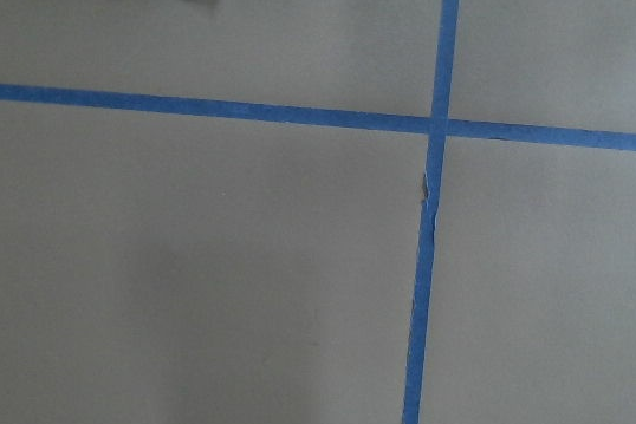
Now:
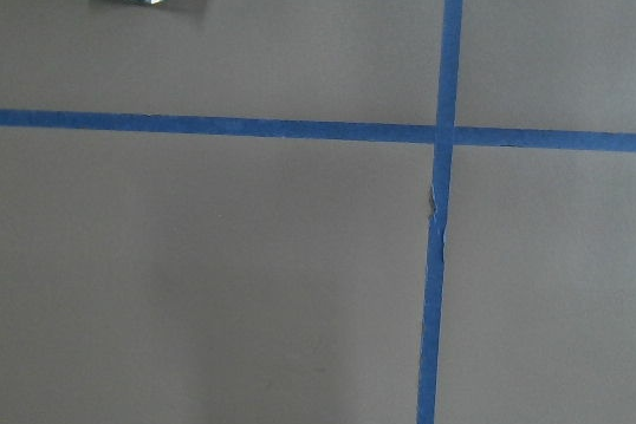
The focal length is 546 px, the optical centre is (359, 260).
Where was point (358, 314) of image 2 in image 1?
[352, 292]
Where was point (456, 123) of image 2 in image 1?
[450, 116]
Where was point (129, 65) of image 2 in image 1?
[142, 48]
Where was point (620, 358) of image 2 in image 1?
[594, 338]
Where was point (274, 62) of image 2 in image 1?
[282, 51]
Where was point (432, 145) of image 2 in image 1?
[426, 136]
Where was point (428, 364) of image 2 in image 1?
[417, 340]
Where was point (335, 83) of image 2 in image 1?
[338, 74]
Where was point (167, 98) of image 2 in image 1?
[177, 81]
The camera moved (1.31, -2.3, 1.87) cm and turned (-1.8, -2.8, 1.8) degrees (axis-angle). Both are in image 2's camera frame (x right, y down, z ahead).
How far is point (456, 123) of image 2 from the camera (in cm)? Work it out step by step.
In image 1: (450, 116)
Lens distortion: small
With the camera's turn undone = (450, 116) rotated by (1.8, 2.8, -1.8) degrees = (474, 93)
Disparity in y = 93 − 123 = -30 px
Pixels from centre = 93 − 260 = -167 px
Depth = (focal length × move down − pixels from centre × move ahead) / disparity = (546 × (-2.3) − (-167) × 1.87) / (-30) = (-1255.8 − (-312.29)) / (-30) = -943.51 / (-30) = 31.5 cm
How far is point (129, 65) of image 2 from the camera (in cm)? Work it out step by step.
In image 1: (142, 48)
Lens distortion: small
With the camera's turn undone = (142, 48) rotated by (1.8, 2.8, -1.8) degrees = (163, 39)
Disparity in x = 163 − 129 = 34 px
Pixels from centre = 163 − 359 = -196 px
Depth = (focal length × move right − pixels from centre × move ahead) / disparity = (546 × 1.31 − (-196) × 1.87) / 34 = (715.26 − (-366.52)) / 34 = 1081.78 / 34 = 31.8 cm
